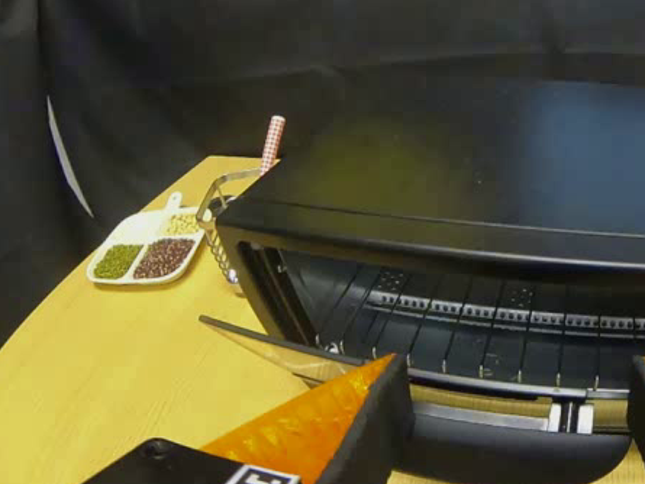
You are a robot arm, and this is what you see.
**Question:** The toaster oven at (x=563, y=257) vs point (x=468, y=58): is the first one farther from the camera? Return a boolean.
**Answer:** False

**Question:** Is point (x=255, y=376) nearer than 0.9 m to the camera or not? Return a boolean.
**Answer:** True

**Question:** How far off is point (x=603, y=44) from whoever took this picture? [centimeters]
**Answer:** Looks like 41.4 cm.

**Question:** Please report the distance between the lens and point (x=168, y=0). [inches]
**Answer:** Roughly 23.5 in.

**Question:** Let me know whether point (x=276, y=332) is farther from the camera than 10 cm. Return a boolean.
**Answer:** True

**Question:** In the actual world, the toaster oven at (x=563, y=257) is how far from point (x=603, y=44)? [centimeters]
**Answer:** Somewhere around 43.6 cm.

